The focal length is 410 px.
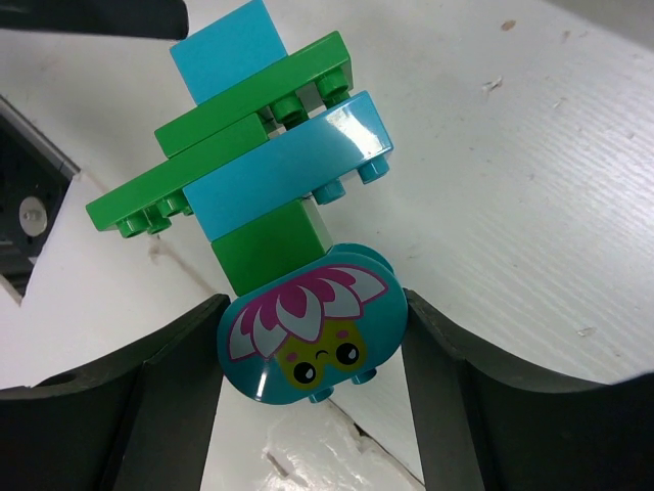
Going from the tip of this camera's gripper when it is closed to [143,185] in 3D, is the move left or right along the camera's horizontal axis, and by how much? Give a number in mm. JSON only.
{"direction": "left", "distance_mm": 53}

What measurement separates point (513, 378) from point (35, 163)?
0.343 metres

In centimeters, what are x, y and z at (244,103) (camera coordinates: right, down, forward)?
(-2.5, -4.4, 12.1)

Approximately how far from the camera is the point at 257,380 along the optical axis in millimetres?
125

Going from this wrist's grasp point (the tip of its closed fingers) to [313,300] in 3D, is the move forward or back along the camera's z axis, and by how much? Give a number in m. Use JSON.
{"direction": "back", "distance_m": 0.026}

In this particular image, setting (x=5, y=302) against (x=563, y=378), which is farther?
(x=5, y=302)

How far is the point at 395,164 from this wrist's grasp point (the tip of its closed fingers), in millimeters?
92

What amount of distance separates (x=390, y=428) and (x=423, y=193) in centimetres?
12.7

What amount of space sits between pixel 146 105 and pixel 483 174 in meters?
0.212

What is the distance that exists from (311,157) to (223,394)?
0.192m

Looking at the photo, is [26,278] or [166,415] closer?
[166,415]

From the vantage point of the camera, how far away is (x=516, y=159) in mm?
185

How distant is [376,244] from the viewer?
0.213m

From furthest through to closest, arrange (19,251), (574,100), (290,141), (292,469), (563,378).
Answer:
(19,251)
(292,469)
(574,100)
(290,141)
(563,378)

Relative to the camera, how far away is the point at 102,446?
6.5 centimetres

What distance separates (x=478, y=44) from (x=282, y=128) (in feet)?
0.370

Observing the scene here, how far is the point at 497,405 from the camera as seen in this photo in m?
0.063

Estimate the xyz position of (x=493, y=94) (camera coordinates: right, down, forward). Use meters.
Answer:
(0.076, -0.071, 0.186)

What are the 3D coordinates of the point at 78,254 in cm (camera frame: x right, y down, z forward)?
(-18.3, 0.4, 29.2)

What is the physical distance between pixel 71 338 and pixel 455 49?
0.322 m

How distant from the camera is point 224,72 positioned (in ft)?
0.405

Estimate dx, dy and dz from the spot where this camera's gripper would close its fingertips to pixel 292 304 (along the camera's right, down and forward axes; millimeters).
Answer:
(-6, -2, -25)

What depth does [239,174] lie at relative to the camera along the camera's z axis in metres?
0.122

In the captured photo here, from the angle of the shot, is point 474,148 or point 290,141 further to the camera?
point 474,148

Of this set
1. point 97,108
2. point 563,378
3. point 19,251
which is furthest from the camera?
point 19,251

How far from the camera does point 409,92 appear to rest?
7.87 inches

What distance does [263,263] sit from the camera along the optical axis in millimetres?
126
